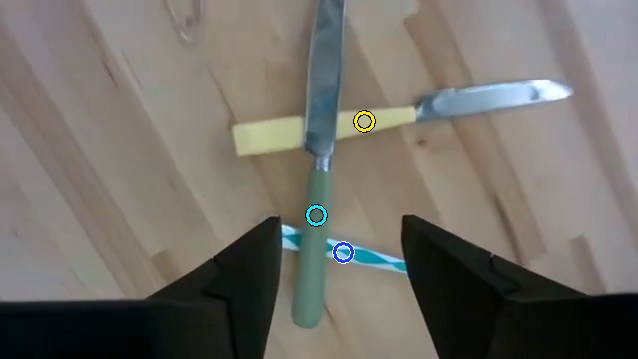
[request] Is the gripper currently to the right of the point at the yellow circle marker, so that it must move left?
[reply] no
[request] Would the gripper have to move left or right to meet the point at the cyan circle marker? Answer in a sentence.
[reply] The point at the cyan circle marker is positioned to the gripper's left.
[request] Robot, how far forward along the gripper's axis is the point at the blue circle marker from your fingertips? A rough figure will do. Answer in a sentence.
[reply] The along-axis distance from the fingertips to the point at the blue circle marker works out to 3 in.
